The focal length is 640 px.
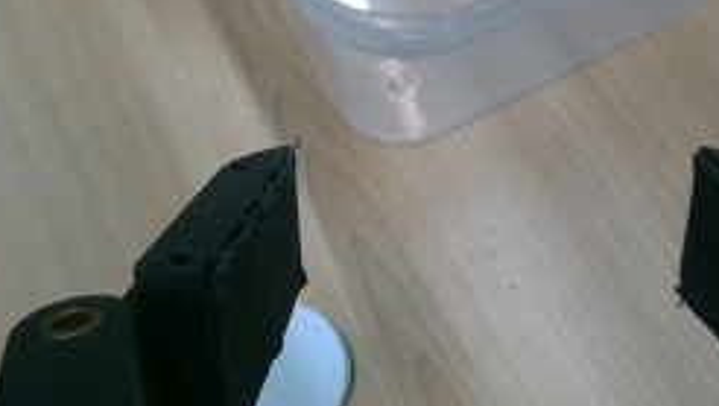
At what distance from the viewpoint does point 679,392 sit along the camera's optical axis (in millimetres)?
225

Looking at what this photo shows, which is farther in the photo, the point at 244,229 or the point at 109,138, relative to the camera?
the point at 109,138

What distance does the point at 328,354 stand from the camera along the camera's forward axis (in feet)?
0.600

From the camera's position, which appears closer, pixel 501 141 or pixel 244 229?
pixel 244 229

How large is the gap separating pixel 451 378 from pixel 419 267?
0.041m

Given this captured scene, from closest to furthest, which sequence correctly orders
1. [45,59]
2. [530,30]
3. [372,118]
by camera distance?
[530,30]
[372,118]
[45,59]

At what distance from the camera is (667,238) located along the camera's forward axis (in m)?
0.239

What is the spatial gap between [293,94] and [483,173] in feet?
0.273

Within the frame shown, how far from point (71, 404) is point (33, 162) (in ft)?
0.730

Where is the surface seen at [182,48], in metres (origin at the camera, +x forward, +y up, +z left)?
(0.268, 0.064, 0.072)

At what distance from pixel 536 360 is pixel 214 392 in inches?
7.02

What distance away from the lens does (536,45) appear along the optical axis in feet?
0.756

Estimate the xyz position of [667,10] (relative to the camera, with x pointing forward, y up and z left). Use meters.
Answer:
(0.245, 0.080, -0.128)

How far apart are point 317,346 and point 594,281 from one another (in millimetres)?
114

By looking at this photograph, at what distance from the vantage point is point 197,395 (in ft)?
0.250

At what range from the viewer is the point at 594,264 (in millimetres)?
238

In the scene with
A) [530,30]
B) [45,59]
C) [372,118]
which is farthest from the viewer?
[45,59]

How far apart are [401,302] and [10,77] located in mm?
180

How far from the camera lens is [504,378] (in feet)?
0.754

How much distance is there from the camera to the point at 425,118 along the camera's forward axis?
24.5 centimetres

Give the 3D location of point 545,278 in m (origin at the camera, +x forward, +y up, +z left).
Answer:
(0.238, -0.029, -0.071)

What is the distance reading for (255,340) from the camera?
0.277ft

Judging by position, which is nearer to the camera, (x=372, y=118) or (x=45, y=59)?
(x=372, y=118)
